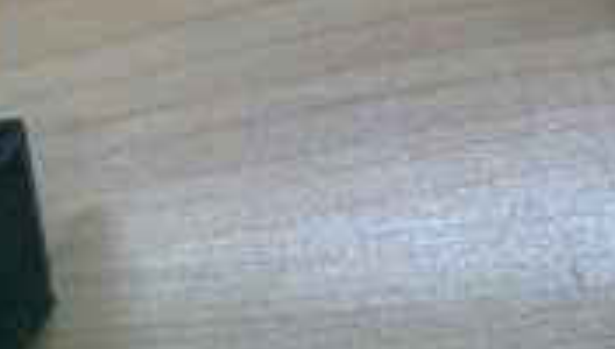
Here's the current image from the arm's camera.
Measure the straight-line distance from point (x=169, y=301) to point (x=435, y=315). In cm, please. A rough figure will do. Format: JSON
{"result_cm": 3}
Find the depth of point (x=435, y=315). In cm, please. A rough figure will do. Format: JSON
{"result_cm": 10}
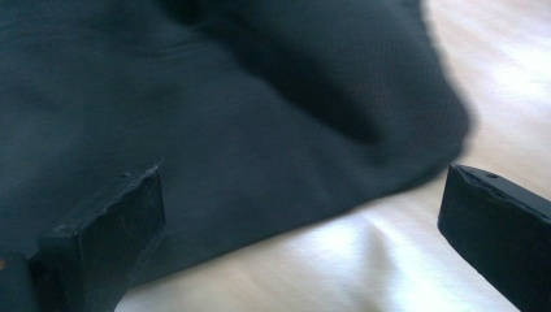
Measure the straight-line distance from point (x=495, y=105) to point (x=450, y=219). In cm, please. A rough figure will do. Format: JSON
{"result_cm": 11}
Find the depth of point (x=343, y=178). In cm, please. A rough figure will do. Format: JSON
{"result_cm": 14}
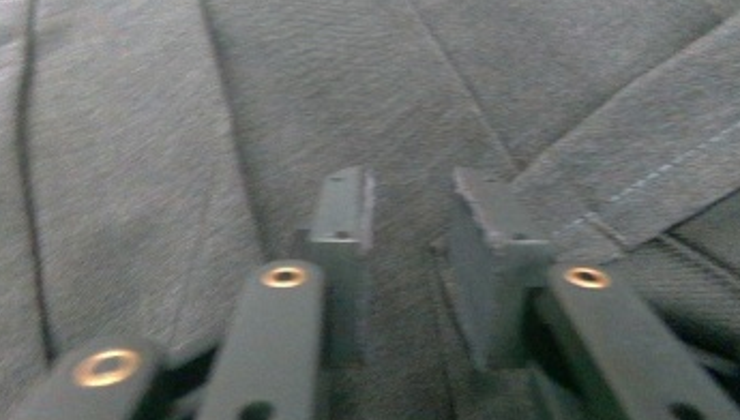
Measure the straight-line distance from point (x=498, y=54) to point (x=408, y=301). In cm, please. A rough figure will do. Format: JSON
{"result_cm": 8}
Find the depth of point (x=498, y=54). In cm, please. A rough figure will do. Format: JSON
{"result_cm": 14}
